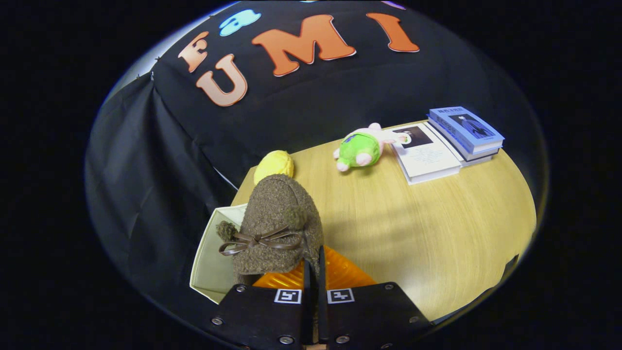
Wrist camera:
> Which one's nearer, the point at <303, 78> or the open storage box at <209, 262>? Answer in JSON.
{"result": "open storage box at <209, 262>"}
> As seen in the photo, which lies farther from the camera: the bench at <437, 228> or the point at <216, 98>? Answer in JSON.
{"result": "point at <216, 98>"}
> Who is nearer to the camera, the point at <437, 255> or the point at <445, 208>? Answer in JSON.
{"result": "point at <437, 255>"}
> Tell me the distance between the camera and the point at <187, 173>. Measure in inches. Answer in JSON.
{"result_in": 28.6}
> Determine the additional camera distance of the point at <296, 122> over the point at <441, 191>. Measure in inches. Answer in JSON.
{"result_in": 15.2}
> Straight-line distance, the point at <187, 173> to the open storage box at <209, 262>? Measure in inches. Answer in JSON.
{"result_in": 29.9}
